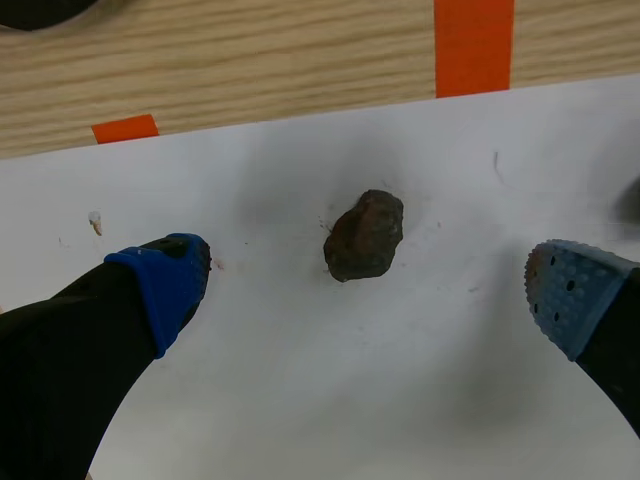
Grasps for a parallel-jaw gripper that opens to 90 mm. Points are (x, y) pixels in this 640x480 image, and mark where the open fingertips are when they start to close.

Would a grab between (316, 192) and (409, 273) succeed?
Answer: Yes

